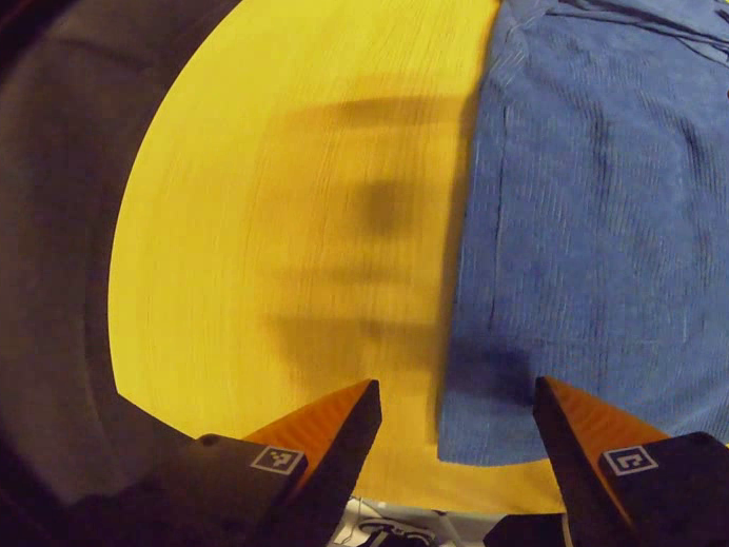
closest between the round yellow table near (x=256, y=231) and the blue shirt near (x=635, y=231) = The blue shirt
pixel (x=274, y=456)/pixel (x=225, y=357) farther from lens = Pixel (x=225, y=357)
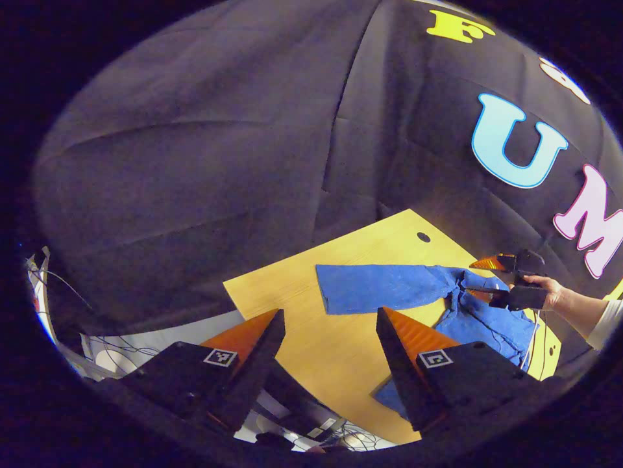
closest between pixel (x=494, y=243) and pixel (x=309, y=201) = Pixel (x=494, y=243)
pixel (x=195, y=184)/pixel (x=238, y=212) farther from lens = Pixel (x=238, y=212)
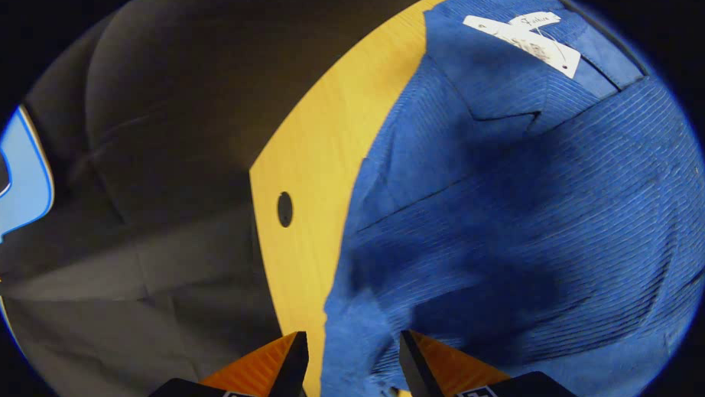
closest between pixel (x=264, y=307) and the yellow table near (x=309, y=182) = The yellow table near (x=309, y=182)
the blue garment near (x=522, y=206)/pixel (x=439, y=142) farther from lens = Pixel (x=439, y=142)
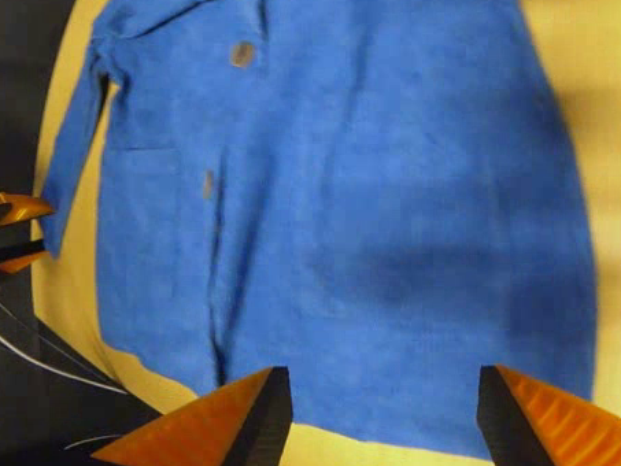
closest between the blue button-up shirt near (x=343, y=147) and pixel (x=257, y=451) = Pixel (x=257, y=451)
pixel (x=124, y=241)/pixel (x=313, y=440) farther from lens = Pixel (x=124, y=241)
